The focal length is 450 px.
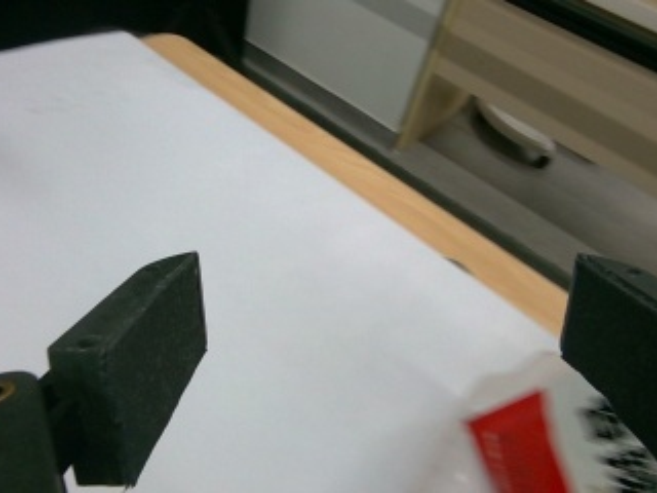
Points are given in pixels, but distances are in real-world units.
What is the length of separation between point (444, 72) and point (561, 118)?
1.257 feet

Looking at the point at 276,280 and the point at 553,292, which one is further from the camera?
the point at 553,292

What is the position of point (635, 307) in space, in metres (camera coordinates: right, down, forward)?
(0.053, 0.011, 0.075)

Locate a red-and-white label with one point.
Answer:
(514,444)

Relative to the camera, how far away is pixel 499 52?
1.27m

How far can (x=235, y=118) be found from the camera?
1.728 feet

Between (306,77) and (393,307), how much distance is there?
1496 millimetres

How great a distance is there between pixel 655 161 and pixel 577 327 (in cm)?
138.7

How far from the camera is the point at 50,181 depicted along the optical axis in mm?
405

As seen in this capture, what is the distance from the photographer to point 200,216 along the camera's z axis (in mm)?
412

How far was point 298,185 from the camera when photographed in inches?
18.50

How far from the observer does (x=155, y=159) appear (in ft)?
1.48

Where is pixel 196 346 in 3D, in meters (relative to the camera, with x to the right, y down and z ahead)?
(-0.028, 0.021, 0.095)

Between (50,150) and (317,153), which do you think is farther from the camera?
(317,153)

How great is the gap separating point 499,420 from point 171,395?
0.28m

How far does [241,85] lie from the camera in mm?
615

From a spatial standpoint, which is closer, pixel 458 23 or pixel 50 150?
pixel 50 150

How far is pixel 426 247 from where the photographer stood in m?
0.45
